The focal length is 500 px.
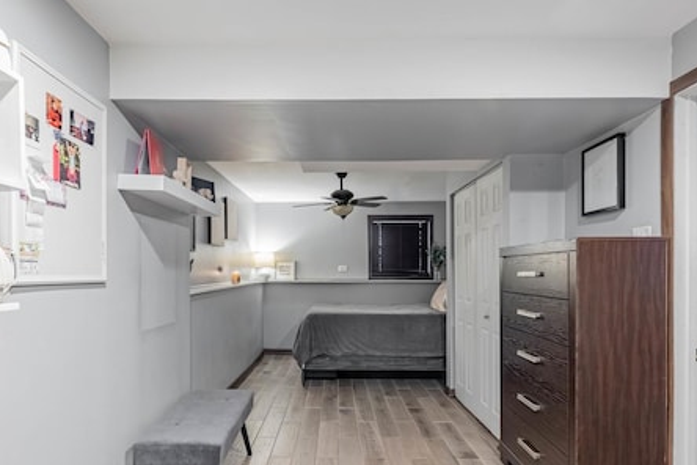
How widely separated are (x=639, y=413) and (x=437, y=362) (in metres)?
3.43

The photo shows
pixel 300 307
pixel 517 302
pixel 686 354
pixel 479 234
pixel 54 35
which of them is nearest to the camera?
pixel 54 35

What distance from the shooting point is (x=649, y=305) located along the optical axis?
237 cm

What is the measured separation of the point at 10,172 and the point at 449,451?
3.21m

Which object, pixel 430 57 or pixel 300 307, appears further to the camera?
pixel 300 307

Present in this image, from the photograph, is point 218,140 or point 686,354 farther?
point 218,140

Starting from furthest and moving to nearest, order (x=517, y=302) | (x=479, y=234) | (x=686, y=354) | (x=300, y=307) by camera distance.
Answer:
(x=300, y=307), (x=479, y=234), (x=517, y=302), (x=686, y=354)

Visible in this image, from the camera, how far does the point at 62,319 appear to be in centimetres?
186

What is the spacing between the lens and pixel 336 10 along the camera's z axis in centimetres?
214

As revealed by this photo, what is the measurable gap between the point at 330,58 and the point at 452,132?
3.13 feet

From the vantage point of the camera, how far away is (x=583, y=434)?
230 centimetres

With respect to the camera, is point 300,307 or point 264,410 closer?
point 264,410

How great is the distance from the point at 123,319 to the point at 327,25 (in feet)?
5.54

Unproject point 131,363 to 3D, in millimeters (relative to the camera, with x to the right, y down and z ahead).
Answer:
(-1124, 679, 2472)

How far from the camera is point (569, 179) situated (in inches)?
142

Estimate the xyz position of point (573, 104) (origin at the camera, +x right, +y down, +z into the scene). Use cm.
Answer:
(111, -62, 257)

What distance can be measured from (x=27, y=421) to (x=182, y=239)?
6.05ft

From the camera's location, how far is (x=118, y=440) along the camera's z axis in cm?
230

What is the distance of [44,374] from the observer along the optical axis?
1741mm

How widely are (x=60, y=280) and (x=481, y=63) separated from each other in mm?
2069

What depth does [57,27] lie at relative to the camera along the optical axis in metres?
1.96

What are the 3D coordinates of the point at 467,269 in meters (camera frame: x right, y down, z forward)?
(1.10, 0.36, 4.69)

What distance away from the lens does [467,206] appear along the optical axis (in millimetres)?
4818
